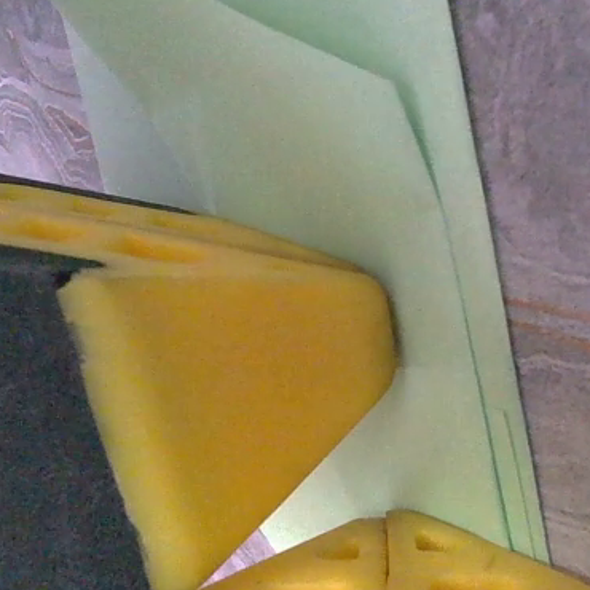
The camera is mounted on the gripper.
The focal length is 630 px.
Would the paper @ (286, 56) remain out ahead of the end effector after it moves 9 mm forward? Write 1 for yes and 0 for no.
1
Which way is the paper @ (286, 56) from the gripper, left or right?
left
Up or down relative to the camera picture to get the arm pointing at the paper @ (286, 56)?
up
